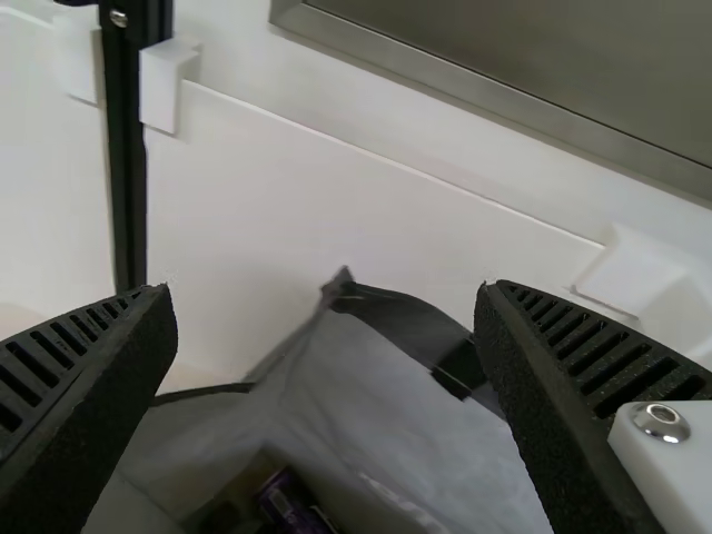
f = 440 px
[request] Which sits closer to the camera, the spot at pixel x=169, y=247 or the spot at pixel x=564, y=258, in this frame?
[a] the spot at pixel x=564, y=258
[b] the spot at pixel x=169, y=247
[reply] [a]
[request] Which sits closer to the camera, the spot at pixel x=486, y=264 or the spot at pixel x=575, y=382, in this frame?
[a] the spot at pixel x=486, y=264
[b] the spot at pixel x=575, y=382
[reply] [b]
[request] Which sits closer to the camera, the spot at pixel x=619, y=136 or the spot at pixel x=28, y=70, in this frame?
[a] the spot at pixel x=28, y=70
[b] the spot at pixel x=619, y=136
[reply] [a]
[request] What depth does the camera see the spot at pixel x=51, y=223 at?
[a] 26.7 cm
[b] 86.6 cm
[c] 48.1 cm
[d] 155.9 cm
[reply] [c]
